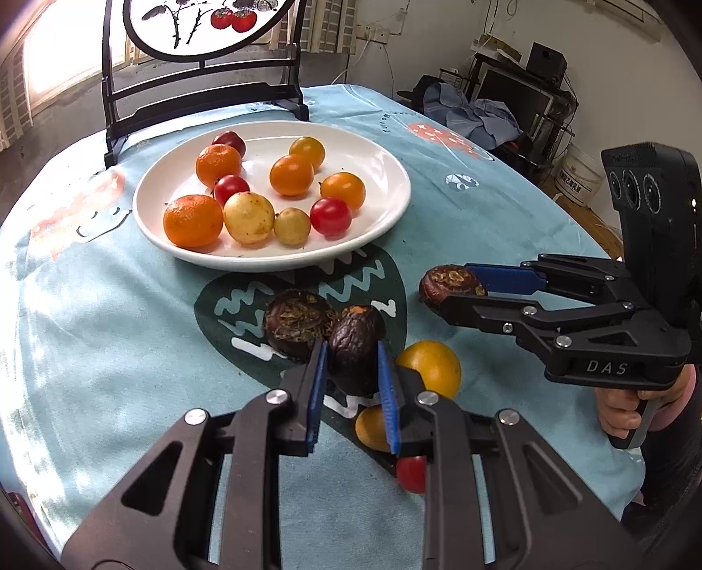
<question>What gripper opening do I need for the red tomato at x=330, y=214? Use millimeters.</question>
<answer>Looks like 31 mm.</answer>
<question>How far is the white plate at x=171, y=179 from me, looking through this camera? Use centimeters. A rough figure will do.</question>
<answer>Depth: 22 cm.</answer>
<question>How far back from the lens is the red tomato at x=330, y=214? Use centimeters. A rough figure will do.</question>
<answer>It's roughly 19 cm from the lens.</answer>
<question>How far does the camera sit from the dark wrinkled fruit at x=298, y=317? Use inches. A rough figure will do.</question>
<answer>6 in from the camera.</answer>
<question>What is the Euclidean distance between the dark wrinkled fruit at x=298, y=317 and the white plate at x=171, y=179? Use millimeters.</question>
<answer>Estimated: 210 mm.</answer>
